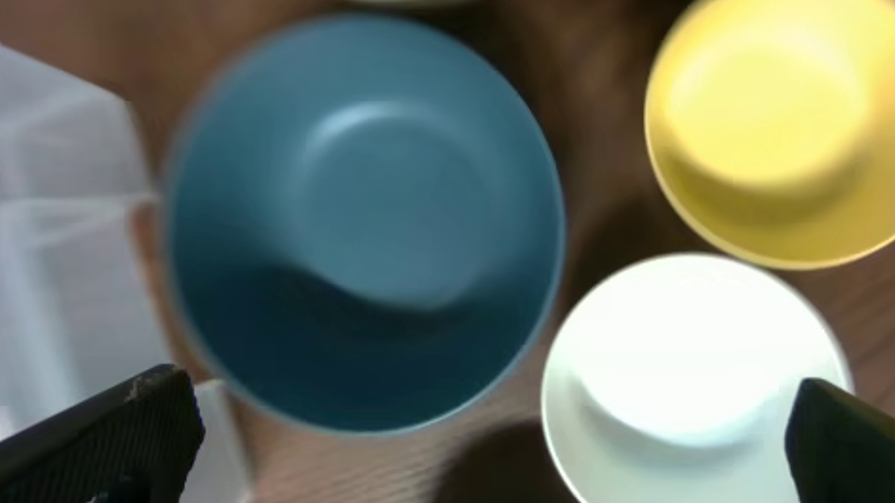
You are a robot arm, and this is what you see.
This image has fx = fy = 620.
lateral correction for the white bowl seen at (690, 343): right
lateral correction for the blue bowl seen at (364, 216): left
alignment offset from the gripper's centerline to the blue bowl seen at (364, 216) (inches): 2.4 to the left, 2.7 down
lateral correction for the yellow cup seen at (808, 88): right
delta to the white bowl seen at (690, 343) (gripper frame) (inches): 3.7 to the right, 4.3 down, 6.4 forward
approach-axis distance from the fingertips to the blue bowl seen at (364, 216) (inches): 8.2
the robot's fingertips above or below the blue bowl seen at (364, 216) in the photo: below
